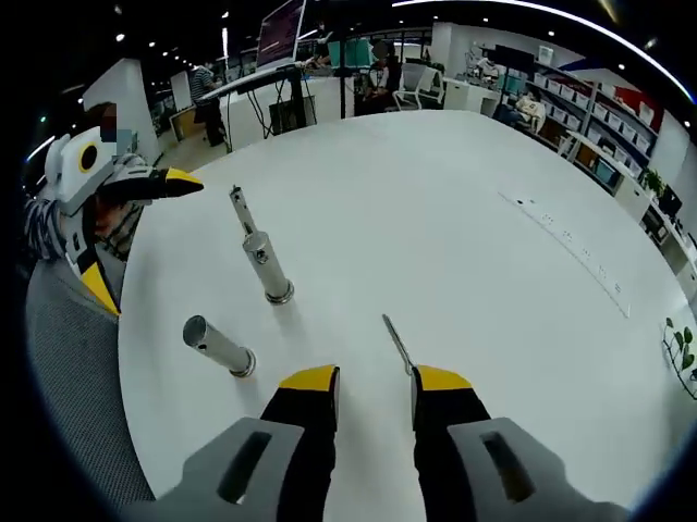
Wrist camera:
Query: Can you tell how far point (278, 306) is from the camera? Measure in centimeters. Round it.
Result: ~19 cm
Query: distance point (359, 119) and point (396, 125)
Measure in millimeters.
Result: ~108 mm
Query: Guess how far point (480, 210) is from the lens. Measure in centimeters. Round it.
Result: ~27 cm
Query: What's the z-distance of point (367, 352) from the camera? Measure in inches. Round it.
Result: ~6 in
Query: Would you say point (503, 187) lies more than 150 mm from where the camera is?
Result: yes
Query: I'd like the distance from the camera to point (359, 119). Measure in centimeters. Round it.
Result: ~53 cm
